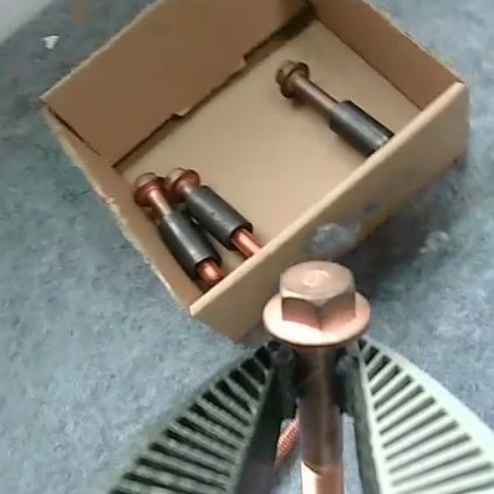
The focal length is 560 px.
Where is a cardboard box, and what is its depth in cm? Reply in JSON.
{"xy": [182, 91], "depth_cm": 31.7}
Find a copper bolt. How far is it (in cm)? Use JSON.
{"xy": [293, 76], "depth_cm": 30.0}
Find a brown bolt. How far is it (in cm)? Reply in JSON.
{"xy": [317, 312], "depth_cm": 11.1}
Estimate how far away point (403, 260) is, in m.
0.27
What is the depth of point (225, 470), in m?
0.09
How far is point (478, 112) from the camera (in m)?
0.29
